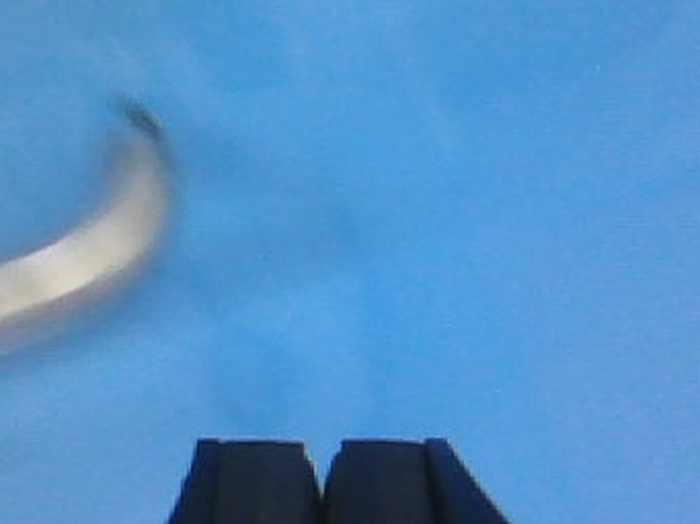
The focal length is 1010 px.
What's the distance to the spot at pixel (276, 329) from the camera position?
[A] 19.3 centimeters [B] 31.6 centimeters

B

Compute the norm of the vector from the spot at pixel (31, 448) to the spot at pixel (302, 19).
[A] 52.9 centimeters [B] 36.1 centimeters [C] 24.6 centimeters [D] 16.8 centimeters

D

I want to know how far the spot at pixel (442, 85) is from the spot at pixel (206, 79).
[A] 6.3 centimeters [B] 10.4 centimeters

A

